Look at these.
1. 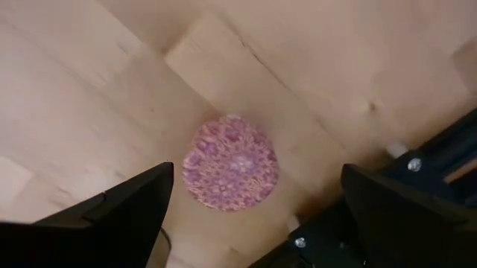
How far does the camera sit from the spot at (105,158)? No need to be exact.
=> around 19 cm
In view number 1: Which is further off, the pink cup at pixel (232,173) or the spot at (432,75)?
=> the spot at (432,75)
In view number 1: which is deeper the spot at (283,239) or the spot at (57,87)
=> the spot at (283,239)
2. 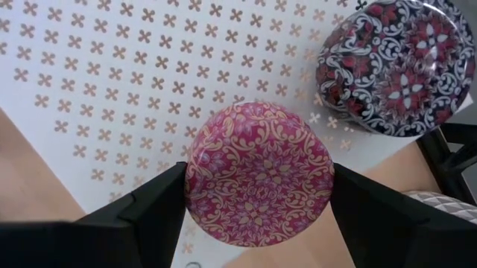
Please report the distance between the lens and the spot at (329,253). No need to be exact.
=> around 32 cm
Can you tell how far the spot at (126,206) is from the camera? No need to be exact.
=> around 6 cm
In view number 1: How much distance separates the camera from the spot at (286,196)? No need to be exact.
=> around 21 cm
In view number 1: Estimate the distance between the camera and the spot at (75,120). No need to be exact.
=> around 17 cm
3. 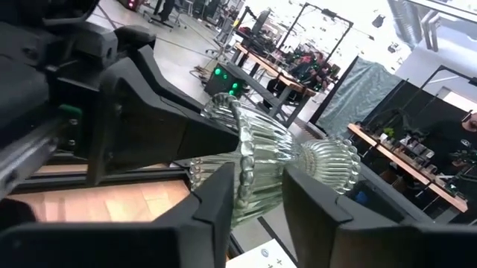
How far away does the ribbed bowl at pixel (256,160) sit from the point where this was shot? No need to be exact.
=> around 12 cm
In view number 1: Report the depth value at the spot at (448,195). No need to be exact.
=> around 18 cm
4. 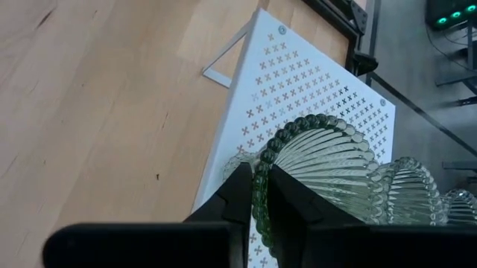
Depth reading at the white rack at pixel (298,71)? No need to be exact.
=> around 24 cm
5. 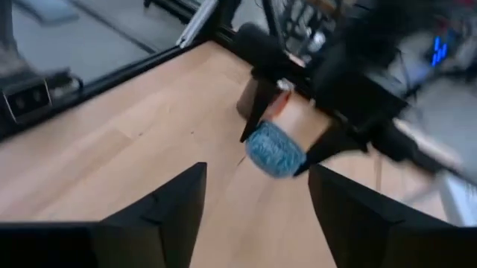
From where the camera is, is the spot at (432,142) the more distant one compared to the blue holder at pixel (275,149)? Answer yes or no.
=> yes
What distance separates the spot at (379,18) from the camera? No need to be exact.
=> around 18 cm
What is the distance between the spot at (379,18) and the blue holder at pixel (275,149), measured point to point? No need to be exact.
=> around 14 cm
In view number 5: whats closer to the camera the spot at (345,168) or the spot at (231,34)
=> the spot at (345,168)
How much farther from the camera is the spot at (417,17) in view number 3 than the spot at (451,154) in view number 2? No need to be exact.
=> 322 cm
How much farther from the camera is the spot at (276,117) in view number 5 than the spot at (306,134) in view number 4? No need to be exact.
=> 37 cm
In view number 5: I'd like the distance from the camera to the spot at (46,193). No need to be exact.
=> around 25 cm
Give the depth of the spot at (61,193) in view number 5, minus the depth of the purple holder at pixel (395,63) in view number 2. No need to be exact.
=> 16 cm
